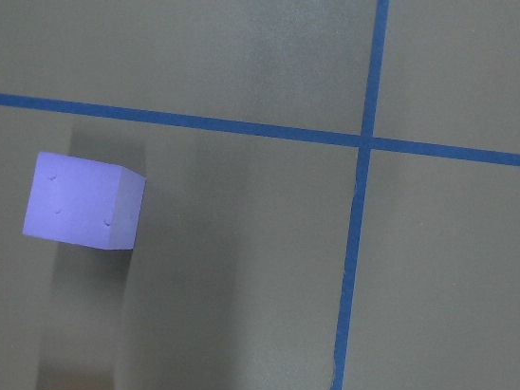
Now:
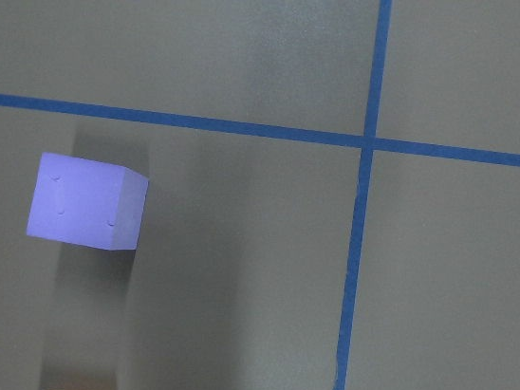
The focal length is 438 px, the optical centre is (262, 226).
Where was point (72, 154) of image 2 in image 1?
[69, 153]
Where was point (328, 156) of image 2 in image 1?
[326, 155]
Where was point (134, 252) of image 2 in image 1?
[131, 252]
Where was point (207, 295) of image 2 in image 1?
[204, 295]
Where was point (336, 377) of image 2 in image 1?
[333, 376]
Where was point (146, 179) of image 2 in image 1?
[143, 179]
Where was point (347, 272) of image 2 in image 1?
[345, 272]
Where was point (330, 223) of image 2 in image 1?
[328, 222]
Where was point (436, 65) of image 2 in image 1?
[434, 65]
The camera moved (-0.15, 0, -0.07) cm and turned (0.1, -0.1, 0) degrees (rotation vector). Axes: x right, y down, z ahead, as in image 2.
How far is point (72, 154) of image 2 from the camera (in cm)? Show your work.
In image 1: (69, 153)
Lens distortion: small
Corrected for the turn = (69, 153) rotated by (-0.1, 0.1, 0) degrees = (70, 154)
Parallax in x = 70 - 72 = -2 px, too small to triangulate
Depth ~ 37.5 cm
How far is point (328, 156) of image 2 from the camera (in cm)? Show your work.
In image 1: (326, 155)
Lens distortion: small
Corrected for the turn = (326, 155) rotated by (-0.1, 0.1, 0) degrees = (327, 156)
Parallax in x = 327 - 328 = -1 px, too small to triangulate
Depth ~ 37.1 cm
